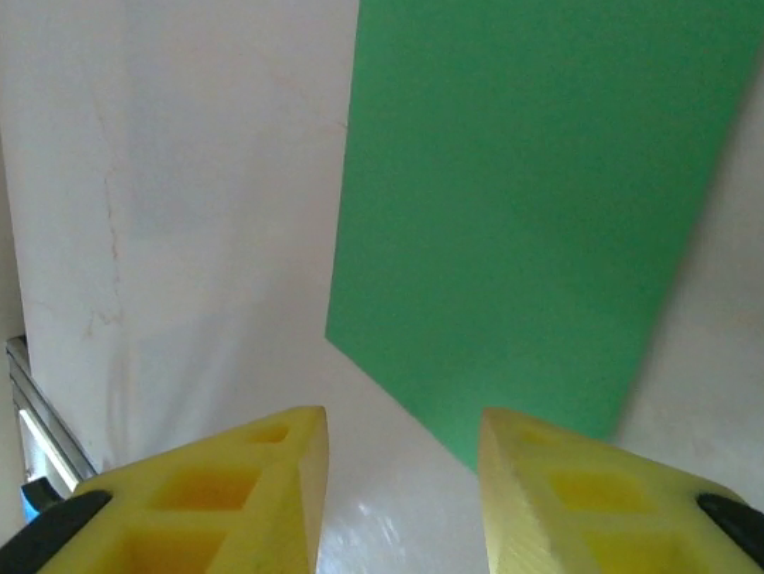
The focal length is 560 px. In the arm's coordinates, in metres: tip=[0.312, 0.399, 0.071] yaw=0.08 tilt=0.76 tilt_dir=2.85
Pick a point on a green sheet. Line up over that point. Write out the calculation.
Green sheet: pixel (557, 57)
Where the gripper would land: (552, 339)
Gap right in the picture ≈ -0.003 m
Gap up in the picture ≈ 0.065 m
Picture right, in the arm's axes = (cos(yaw), sin(yaw)) = (cos(0.08), sin(0.08)) = (0.997, 0.080)
Picture up, in the arm's axes = (-sin(yaw), cos(yaw)) = (-0.080, 0.997)
Move = gap right × picture right + gap up × picture up = -0.003 × (0.997, 0.080) + 0.065 × (-0.080, 0.997) = (-0.008, 0.065) m
Goal = tip + move = (0.312, 0.399) + (-0.008, 0.065) = (0.304, 0.464) m
Length of the move = √((-0.008)² + 0.065²) = 0.065 m
Lined up already (within 0.02 m)? 0.065 ≥ 0.02, so no
